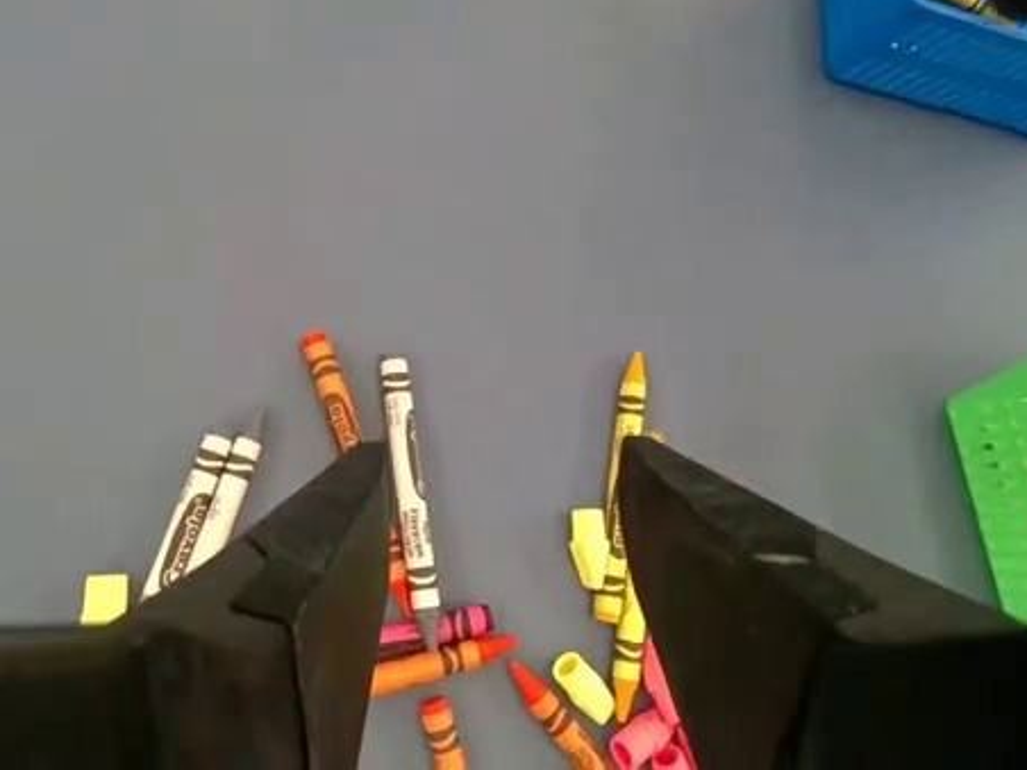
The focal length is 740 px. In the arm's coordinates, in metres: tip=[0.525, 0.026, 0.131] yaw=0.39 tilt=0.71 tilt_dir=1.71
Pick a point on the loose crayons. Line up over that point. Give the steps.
Loose crayons: pixel (414, 519)
Going straight down, the gripper lands at: (379, 548)
Error right in the picture ≈ 0.009 m
Error up in the picture ≈ 0.008 m
Picture right, in the arm's axes = (cos(yaw), sin(yaw)) = (cos(0.39), sin(0.39)) = (0.925, 0.380)
Picture up, in the arm's axes = (-sin(yaw), cos(yaw)) = (-0.380, 0.925)
Move = error right × picture right + error up × picture up = 0.009 × (0.925, 0.380) + 0.008 × (-0.380, 0.925) = (0.005, 0.011) m
Goal = tip + move = (0.525, 0.026) + (0.005, 0.011) = (0.530, 0.037) m
Length of the move = √(0.005² + 0.011²) = 0.012 m
Lined up to begin with (within 0.02 m)? 0.012 < 0.02, so yes
